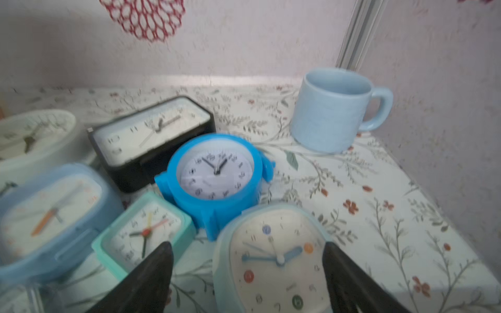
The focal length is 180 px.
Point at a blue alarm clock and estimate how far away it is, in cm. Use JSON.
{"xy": [218, 167], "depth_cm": 20.9}
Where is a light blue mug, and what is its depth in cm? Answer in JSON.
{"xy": [322, 122], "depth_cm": 23.6}
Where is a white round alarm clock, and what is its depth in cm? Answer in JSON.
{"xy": [44, 140], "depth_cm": 21.2}
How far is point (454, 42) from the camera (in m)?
0.236
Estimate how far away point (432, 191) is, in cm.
26.8
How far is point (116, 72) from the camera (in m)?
0.433
